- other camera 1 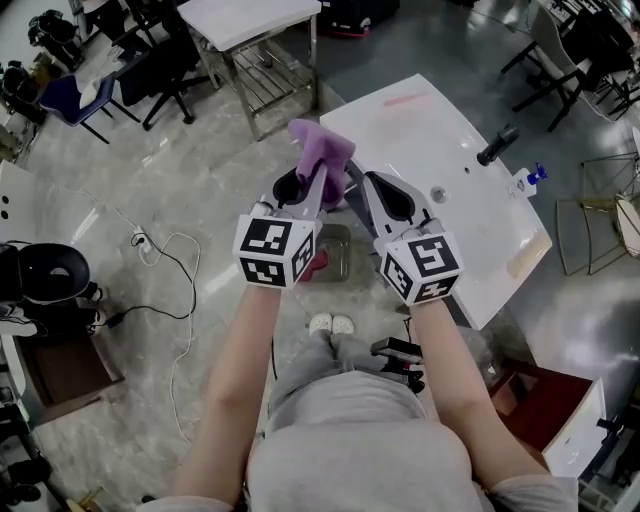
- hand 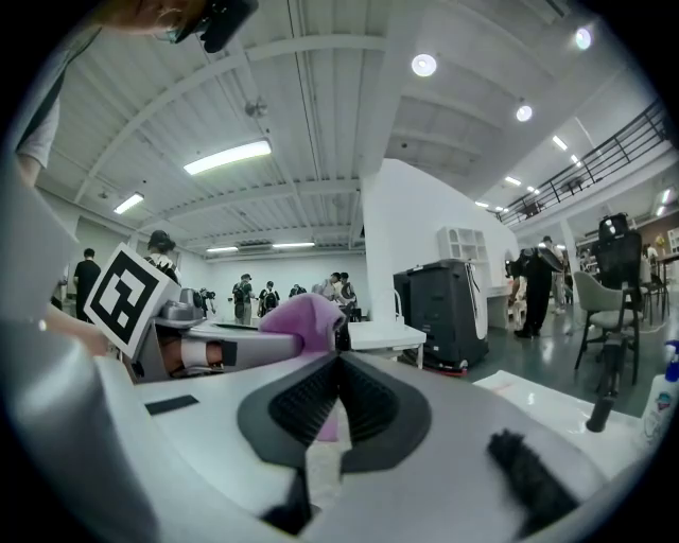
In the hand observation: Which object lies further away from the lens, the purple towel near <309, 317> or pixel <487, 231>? pixel <487, 231>
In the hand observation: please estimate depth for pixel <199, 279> 3.93m
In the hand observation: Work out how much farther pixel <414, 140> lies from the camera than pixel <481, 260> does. 1.86m
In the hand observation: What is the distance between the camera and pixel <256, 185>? 2.23m
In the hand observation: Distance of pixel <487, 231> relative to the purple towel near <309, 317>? 4.14m
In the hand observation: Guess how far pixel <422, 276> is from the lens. 1.47m
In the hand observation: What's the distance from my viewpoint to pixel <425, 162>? 5.24m
